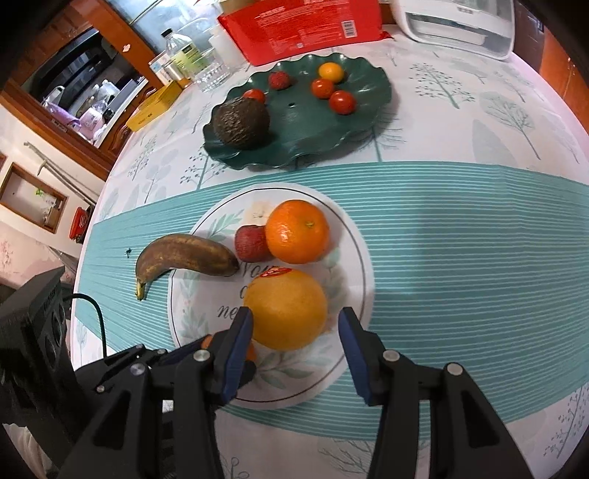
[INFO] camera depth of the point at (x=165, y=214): 10.3 inches
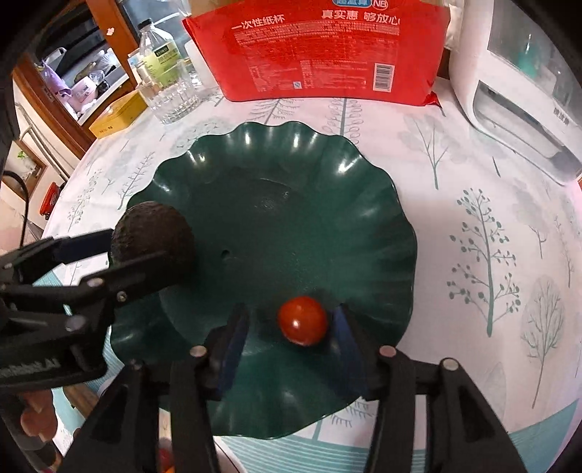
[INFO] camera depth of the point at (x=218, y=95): 10.8 inches
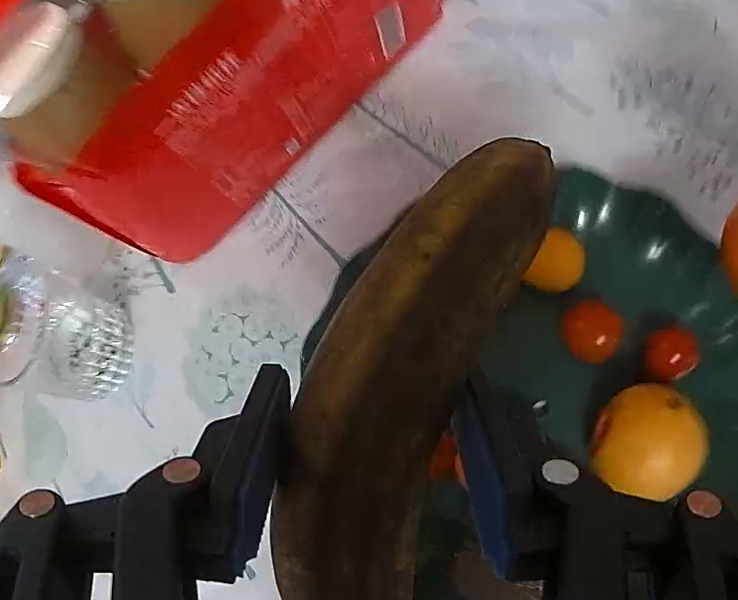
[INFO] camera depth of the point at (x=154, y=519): 2.6 inches
